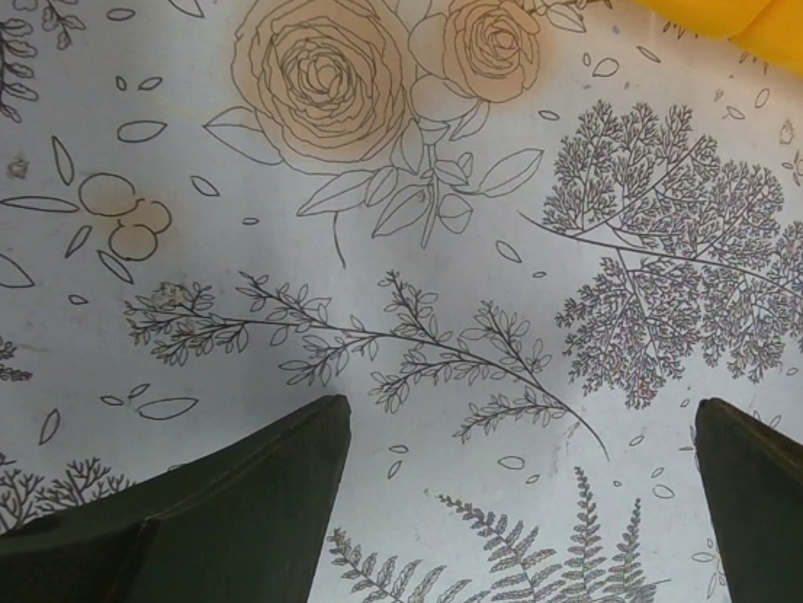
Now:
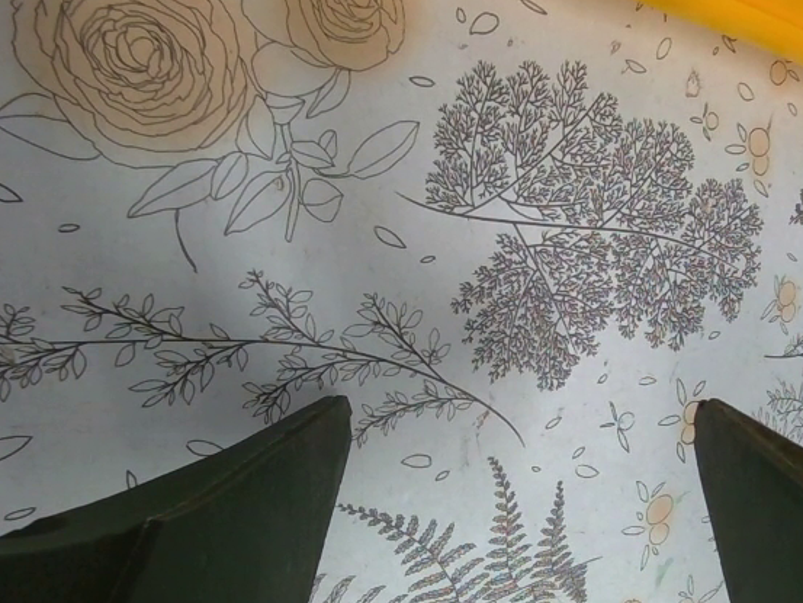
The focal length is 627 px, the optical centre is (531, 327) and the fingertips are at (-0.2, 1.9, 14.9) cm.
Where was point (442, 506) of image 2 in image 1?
[529, 509]
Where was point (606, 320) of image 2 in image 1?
[692, 346]
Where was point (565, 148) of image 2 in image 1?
[667, 183]
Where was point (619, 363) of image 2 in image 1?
[701, 390]
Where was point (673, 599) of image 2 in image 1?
out of view
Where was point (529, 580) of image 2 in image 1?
[601, 593]
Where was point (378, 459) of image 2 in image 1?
[477, 457]
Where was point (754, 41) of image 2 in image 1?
out of view
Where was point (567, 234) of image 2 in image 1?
[663, 263]
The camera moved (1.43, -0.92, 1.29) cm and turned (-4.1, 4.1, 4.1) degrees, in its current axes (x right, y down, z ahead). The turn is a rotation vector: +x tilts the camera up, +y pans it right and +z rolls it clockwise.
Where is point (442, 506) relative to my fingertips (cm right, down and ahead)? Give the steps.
Same point in image 1: (529, 509)
Lens distortion: small
Without the rotation = (529, 509) rotated by (4.1, -4.1, -4.1) degrees = (496, 463)
Shift in x = 496 − 442 = 54 px
Pixels from centre = 496 − 531 = -35 px
Depth = (focal length × move right − pixels from centre × move ahead) / shift = (627 × 1.43 − (-35) × 1.29) / 54 = (896.61 − (-45.15)) / 54 = 941.76 / 54 = 17.4 cm
Right of the camera = (x − centre x) × depth / focal length = (442 − 531) × 17.4 / 627 = -2.5 cm
Down from the camera = (y − centre y) × depth / focal length = (506 − 327) × 17.4 / 627 = 5.0 cm
From the fingertips = (right, down, depth) − fingertips = (-2.5, 5.0, 17.4) − (-0.2, 1.9, 14.9) = (-2.3, 3.1, 2.5) cm
Between the fingers? no
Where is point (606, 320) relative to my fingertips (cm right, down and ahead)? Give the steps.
Same point in image 1: (692, 346)
Lens distortion: small
Without the rotation = (692, 346) rotated by (4.1, -4.1, -4.1) degrees = (644, 291)
Shift in x = 644 − 606 = 38 px
Pixels from centre = 644 − 531 = 113 px
Depth = (focal length × move right − pixels from centre × move ahead) / shift = (627 × 1.43 − 113 × 1.29) / 38 = (896.61 − 145.77) / 38 = 750.84 / 38 = 19.8 cm
Right of the camera = (x − centre x) × depth / focal length = (606 − 531) × 19.8 / 627 = 2.4 cm
Down from the camera = (y − centre y) × depth / focal length = (320 − 327) × 19.8 / 627 = -0.2 cm
From the fingertips = (right, down, depth) − fingertips = (2.4, -0.2, 19.8) − (-0.2, 1.9, 14.9) = (2.6, -2.1, 4.9) cm
Between the fingers? no
